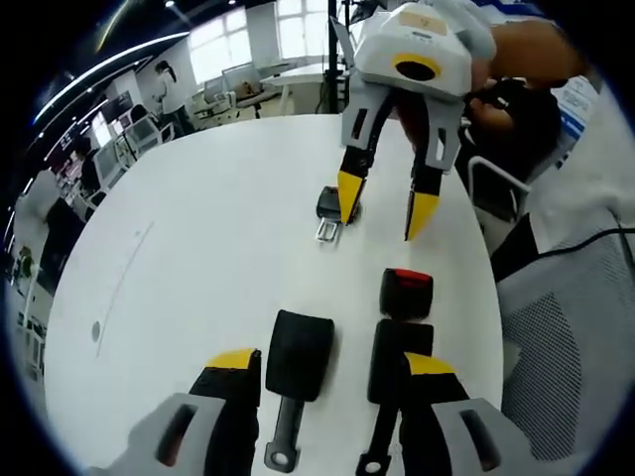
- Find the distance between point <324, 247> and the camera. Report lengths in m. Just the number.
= 0.240
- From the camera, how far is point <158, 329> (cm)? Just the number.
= 18.4
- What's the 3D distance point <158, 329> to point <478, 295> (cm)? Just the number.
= 38.9
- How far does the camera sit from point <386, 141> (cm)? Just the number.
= 38.3
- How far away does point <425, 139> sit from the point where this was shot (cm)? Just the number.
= 14.0
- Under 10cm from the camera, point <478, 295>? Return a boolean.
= false
